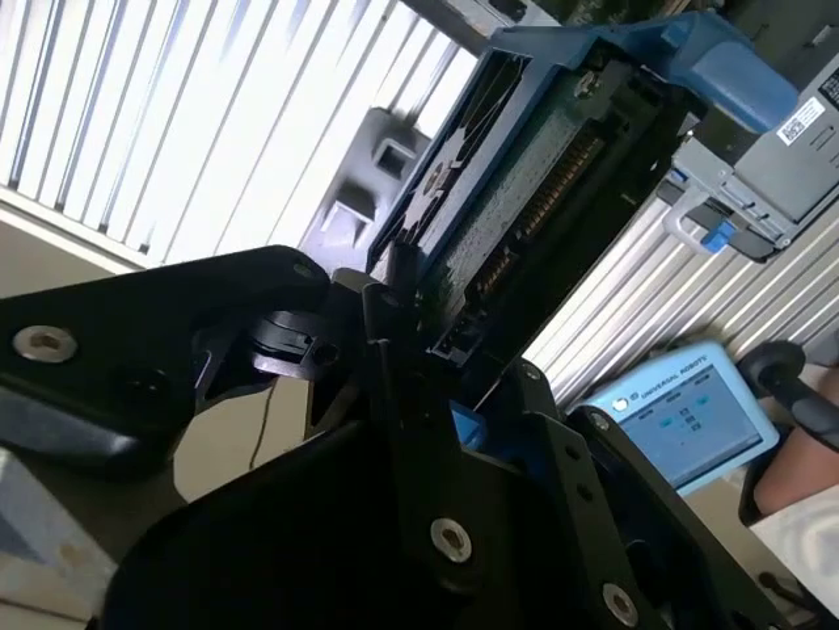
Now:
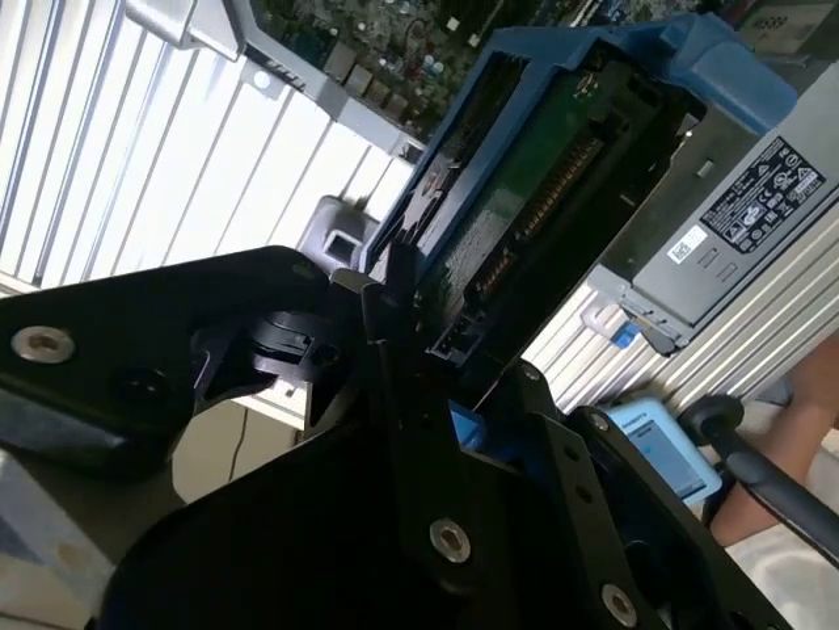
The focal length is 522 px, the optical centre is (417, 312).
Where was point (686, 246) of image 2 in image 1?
[799, 123]
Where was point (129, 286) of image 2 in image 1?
on the gripper
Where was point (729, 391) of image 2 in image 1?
[791, 336]
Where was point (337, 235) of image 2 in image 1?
[389, 146]
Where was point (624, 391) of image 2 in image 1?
[680, 336]
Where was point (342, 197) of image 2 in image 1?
[392, 109]
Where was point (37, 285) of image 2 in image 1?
[59, 211]
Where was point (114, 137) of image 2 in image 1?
[146, 40]
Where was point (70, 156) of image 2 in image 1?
[96, 63]
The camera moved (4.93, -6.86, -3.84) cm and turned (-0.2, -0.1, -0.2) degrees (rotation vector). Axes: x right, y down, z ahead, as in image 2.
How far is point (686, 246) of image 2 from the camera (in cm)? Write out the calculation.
Same point in image 1: (799, 123)
Lens distortion: small
Without the rotation = (799, 123) rotated by (0.2, 0.1, 0.2) degrees = (802, 122)
Parallax in y = 122 − 246 = -124 px
Pixels from centre = 122 − 312 = -190 px
Depth = (focal length × move down − pixels from centre × move ahead) ÷ parallax = (522 × (-6.86) − (-190) × (-3.84)) ÷ (-124) = (-3580.92 − 729.6) ÷ (-124) = -4310.52 ÷ (-124) = 34.8 cm
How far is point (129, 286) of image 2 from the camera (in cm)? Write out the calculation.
Same point in image 1: it moves with the camera, so can't triangulate
Estimated depth ≈ 8.3 cm
